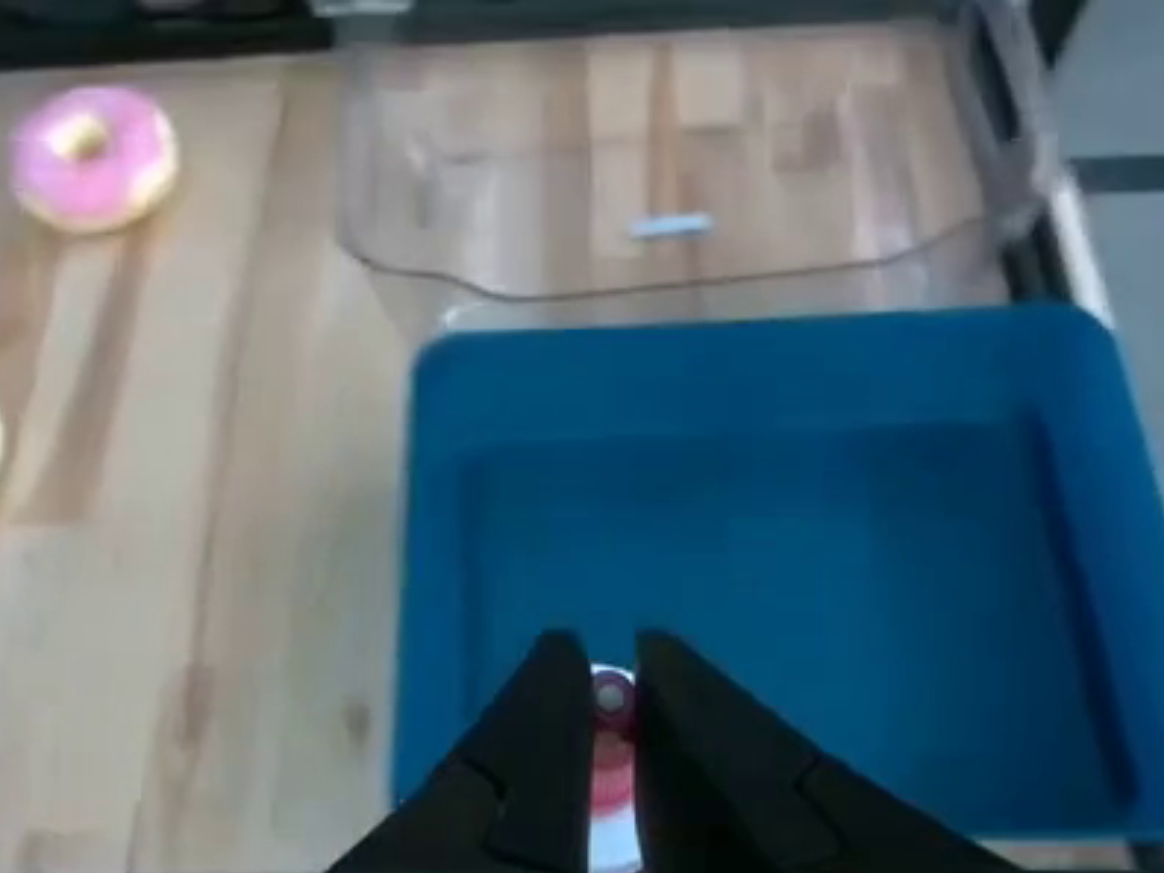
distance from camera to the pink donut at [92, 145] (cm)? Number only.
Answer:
47.5
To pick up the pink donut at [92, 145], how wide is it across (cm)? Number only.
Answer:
7.9
